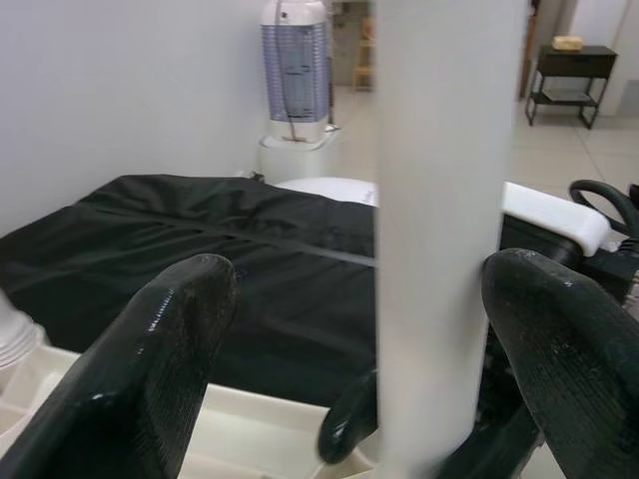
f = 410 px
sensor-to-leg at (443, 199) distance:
3.8 inches
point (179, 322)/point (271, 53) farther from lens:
Point (271, 53)
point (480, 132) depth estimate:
3.6 inches
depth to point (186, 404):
2.8 inches
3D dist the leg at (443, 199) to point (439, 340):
1.5 inches
